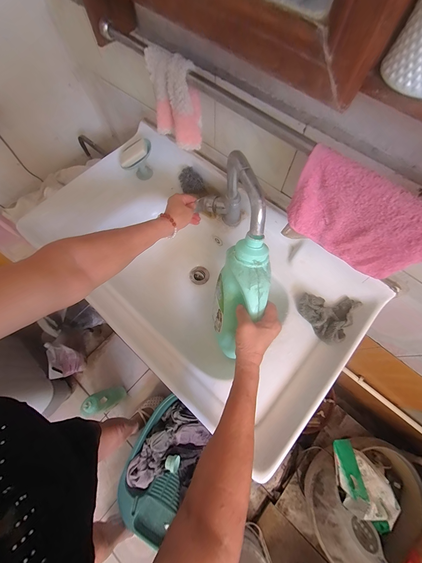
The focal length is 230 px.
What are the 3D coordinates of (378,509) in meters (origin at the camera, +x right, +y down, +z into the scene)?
(0.604, 0.819, 0.812)

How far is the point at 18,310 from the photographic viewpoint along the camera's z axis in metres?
0.246

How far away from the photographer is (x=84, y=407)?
3.090 ft

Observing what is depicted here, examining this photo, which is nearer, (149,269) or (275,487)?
(149,269)

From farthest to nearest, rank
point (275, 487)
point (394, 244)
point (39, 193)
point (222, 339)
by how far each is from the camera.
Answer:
point (275, 487), point (39, 193), point (222, 339), point (394, 244)

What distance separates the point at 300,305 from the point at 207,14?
0.489m

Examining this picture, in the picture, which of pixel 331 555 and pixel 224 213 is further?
pixel 331 555

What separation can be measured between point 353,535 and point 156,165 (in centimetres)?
144.4

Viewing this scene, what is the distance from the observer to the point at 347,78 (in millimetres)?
206

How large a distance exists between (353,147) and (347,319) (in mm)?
328

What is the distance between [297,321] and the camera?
51.3 cm

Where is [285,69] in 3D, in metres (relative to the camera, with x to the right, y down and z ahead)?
(0.077, -0.220, 0.234)

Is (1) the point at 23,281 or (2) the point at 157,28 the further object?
(2) the point at 157,28

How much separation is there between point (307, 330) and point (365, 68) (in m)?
0.433

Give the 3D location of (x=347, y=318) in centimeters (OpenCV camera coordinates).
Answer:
(29.6, 7.9, 48.7)

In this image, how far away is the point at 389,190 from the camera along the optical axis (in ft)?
0.915

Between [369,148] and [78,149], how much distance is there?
1003 mm

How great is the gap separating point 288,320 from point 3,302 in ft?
1.592

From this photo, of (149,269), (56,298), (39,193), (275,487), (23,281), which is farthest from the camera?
(275,487)

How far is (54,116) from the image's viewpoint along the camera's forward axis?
795mm

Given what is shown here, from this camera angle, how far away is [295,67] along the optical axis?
0.227 m

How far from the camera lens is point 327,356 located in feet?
1.515

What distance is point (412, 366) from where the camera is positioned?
2.134ft
